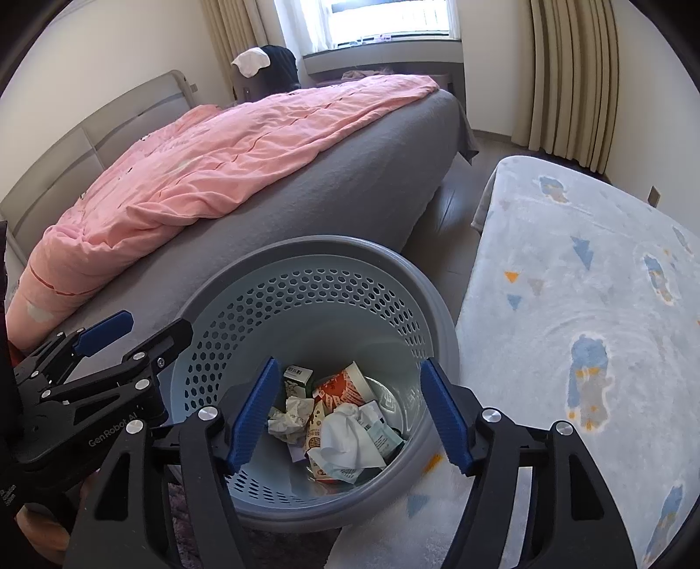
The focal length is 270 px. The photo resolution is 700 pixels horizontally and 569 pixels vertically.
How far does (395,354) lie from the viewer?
314mm

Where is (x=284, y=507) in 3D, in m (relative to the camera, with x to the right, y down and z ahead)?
(-0.042, 0.136, 0.127)

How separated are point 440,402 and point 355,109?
62.6 cm

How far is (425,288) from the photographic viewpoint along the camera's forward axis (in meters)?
0.201

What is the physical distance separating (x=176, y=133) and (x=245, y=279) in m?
1.674

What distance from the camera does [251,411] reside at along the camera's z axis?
0.083 metres

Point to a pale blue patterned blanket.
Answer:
[582, 307]

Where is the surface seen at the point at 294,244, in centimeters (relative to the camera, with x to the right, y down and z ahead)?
(-5.9, -5.1, 27.5)

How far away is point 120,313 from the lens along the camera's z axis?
6.08 inches

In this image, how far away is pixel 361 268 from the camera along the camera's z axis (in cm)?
26.5

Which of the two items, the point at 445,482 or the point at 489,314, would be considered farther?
the point at 489,314

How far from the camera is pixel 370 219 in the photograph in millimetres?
470

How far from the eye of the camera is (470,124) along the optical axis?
1.520 meters

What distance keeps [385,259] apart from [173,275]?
0.806 feet

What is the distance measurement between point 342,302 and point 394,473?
22.0 centimetres

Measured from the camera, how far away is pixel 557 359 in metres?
0.160

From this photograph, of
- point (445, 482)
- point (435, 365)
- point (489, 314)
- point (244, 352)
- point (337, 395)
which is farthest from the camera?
point (337, 395)

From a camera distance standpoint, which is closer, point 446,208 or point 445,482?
point 445,482
